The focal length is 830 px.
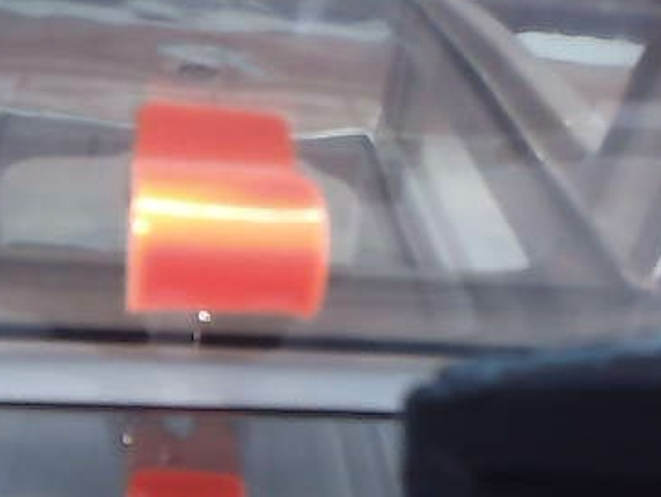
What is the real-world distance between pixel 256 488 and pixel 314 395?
0.057 ft

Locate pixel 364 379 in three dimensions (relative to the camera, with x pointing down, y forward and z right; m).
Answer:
(0.016, 0.102, 0.004)

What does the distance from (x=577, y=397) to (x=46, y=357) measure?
0.063m

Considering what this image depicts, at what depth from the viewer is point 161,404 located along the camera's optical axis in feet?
0.328

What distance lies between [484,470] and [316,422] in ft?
0.162

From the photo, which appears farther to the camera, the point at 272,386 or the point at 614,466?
the point at 272,386

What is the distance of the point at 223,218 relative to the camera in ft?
0.247

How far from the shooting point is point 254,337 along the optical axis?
9.6 centimetres

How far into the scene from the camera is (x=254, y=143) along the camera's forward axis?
3.27 inches

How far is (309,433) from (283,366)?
0.47 inches

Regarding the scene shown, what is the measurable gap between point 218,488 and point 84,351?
2.6 cm

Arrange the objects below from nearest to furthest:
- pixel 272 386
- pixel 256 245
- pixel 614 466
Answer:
pixel 614 466, pixel 256 245, pixel 272 386

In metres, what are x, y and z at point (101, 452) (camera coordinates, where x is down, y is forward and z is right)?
(0.026, 0.103, -0.029)

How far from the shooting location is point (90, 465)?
0.341 feet

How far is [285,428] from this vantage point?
10.5cm

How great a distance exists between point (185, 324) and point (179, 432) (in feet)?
0.054

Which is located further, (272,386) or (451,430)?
(272,386)

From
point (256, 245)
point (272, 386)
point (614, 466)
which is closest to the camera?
point (614, 466)

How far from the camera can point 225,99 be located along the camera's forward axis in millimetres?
86

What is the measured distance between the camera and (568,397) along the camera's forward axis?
0.052 meters

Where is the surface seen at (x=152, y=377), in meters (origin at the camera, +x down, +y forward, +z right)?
(0.015, 0.097, -0.021)

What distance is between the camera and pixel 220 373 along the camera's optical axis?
0.321ft
